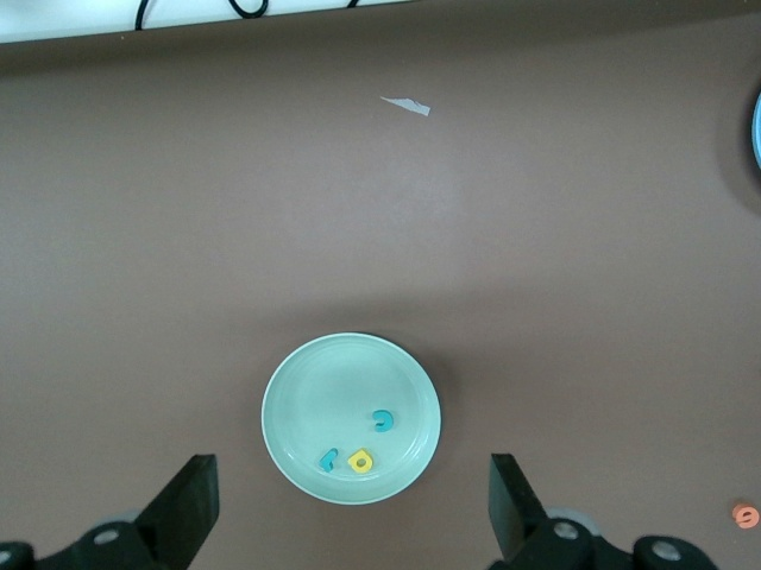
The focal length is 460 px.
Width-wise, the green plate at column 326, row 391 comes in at 19.8 centimeters.
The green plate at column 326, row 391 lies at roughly 52.8 centimeters from the camera.
